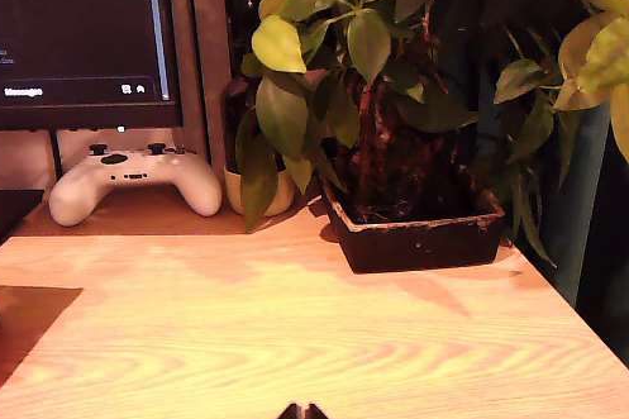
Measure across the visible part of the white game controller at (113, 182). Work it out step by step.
Actual size ~ 15.0 cm
Edge pixels: (53, 187), (214, 175)
Apparent size = sqrt((214 - 53)**2 + (187 - 175)**2) = 161 px
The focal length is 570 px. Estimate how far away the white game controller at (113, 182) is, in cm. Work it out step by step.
Depth = focal length * actual size / apparent size = 570 * 15.0 / 161 = 53.1 cm
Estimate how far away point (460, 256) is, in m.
0.45
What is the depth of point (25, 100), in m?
0.42
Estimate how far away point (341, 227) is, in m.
0.46
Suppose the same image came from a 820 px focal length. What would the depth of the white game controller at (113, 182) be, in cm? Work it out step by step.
Depth = focal length * actual size / apparent size = 820 * 15.0 / 161 = 76.4 cm
